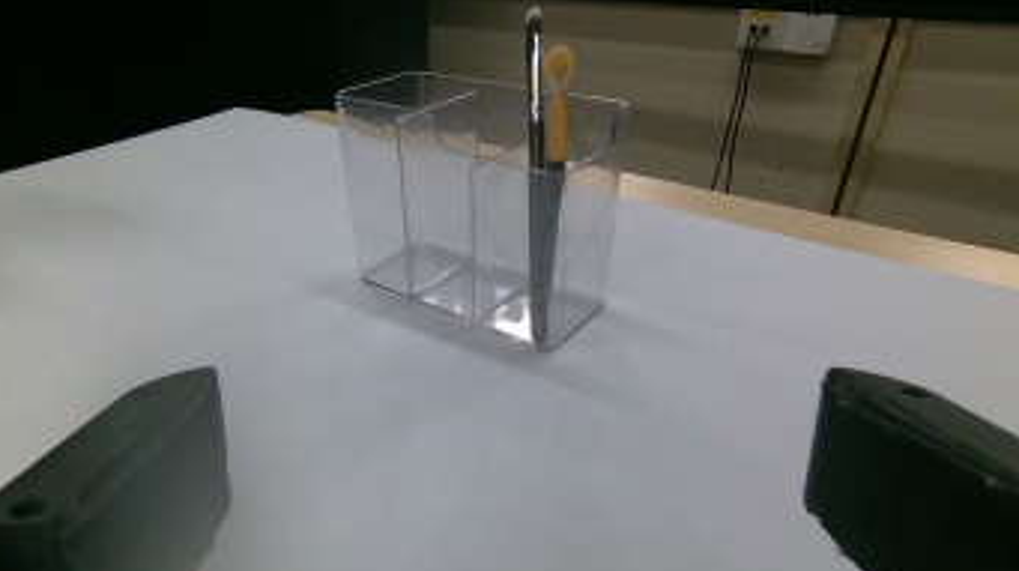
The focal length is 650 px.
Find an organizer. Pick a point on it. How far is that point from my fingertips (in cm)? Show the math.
Where the fingertips would meet: at (510, 389), depth ≈ 11.2 cm
Organizer: at (485, 231), depth ≈ 28.5 cm
Forward = object depth - fingertip depth = 28.5 - 11.2 = 17.3 cm
Right of the fingertips ≈ 0.3 cm
Down from the fingertips ≈ -5.9 cm
Distance = √(forward² + right² + down²) = √(17.3² + 0.3² + (-5.9)²) = 18.3 cm
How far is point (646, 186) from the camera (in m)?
0.53
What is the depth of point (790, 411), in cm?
25.9
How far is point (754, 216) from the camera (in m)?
0.47
